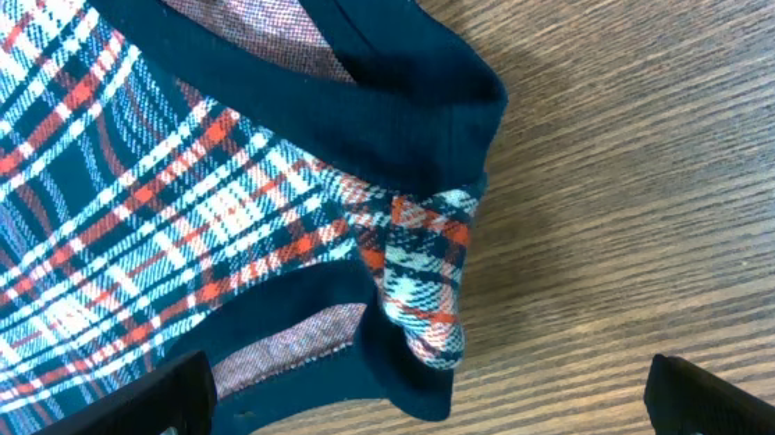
the plaid at [169, 206] side relative to gripper (left/right) - Left.
gripper approach distance the plaid at [169, 206] - 56 millimeters.
Wrist camera up/down from the gripper axis toward the plaid at [169, 206] - Up.
